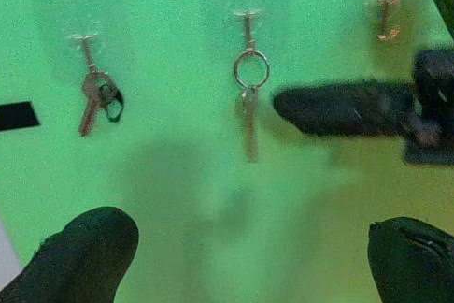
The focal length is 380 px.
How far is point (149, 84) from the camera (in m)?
0.255
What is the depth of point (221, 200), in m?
0.310
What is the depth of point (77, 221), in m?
0.090
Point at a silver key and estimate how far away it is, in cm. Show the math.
Position in the image: (251, 92)
Opposite edges: (249, 87), (249, 161)
Apparent size = 161 - 87 = 74 px
True size ~ 5.6 cm
Depth = focal length * true size / apparent size = 380 * 5.6 / 74 = 28.8 cm
